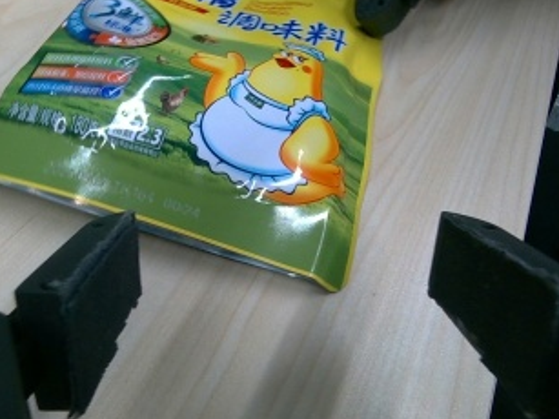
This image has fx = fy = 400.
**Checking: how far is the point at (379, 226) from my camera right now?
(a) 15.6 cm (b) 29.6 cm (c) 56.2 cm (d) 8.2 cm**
(a)

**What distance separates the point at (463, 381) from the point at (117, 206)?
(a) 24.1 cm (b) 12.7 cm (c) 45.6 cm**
(b)

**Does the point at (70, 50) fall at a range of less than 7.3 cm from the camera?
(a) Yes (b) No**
(b)

